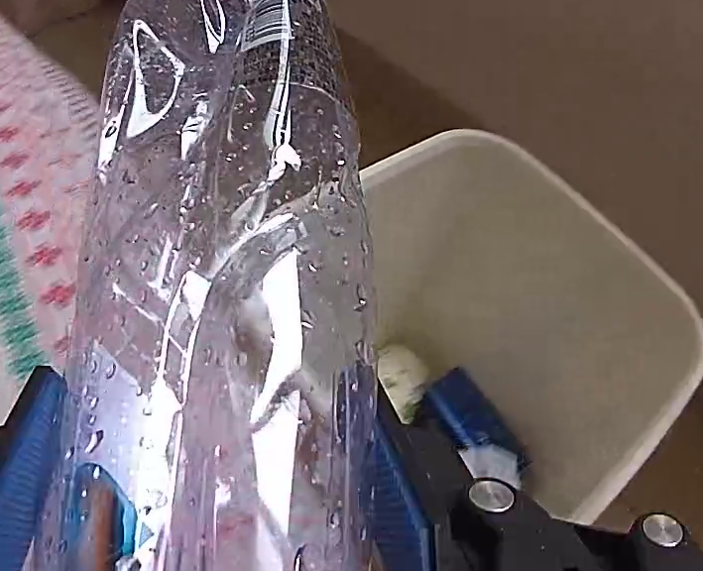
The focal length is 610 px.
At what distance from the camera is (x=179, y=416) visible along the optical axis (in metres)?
0.09

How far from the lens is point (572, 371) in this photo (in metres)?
0.42

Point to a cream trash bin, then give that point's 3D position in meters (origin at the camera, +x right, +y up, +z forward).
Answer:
(591, 287), at (0.161, -0.004, 0.382)

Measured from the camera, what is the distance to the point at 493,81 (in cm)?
66.2

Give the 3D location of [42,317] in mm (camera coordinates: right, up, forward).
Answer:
(-147, -18, 264)

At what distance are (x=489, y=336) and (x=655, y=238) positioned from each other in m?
0.26

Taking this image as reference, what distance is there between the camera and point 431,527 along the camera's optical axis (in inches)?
3.09

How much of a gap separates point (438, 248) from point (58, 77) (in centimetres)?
31.7

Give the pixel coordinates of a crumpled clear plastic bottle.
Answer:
(215, 326)

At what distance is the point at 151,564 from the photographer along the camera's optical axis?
0.250ft

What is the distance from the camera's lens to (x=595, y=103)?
57.7 centimetres

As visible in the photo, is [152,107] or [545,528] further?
[152,107]

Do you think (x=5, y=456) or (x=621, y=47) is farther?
(x=621, y=47)

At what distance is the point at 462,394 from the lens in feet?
1.67

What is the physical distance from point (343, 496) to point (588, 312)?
0.34 meters

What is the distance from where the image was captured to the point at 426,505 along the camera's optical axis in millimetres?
83

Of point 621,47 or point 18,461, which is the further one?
point 621,47

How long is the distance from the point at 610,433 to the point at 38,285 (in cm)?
37.9

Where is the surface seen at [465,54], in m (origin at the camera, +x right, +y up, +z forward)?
(0.143, 0.263, 0.668)
